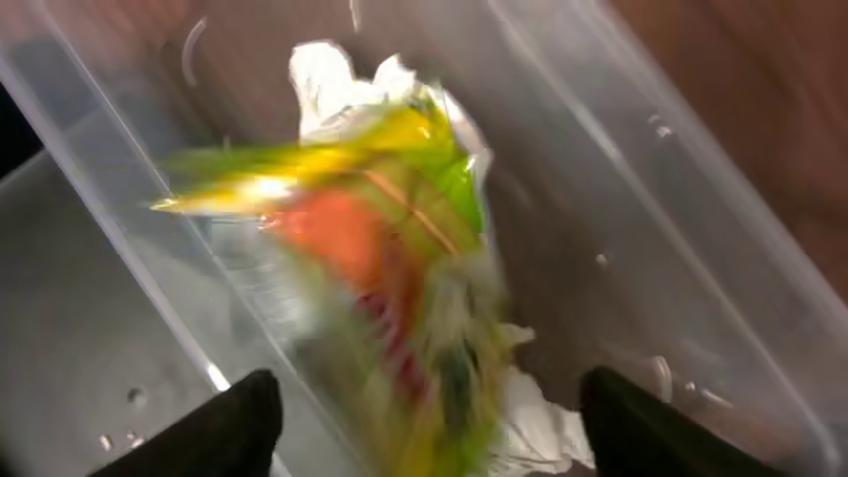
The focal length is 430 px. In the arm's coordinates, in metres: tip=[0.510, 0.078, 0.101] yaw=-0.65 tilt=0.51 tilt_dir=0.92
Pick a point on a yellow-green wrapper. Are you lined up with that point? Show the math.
Yellow-green wrapper: at (399, 174)
Going straight down, the gripper lands at: (424, 343)
Gap right in the image ≈ -0.009 m
Gap up in the image ≈ 0.060 m
Image right, in the arm's axes = (cos(yaw), sin(yaw)) = (cos(-0.65), sin(-0.65)) = (0.796, -0.605)
Image up, in the arm's axes = (-sin(yaw), cos(yaw)) = (0.605, 0.796)
Move = gap right × image right + gap up × image up = -0.009 × (0.796, -0.605) + 0.060 × (0.605, 0.796) = (0.029, 0.053) m
Target = tip + move = (0.510, 0.078) + (0.029, 0.053) = (0.539, 0.131) m
Length of the move = √(0.029² + 0.053²) = 0.060 m
Lined up (within 0.02 m)? 0.060 ≥ 0.02, so no
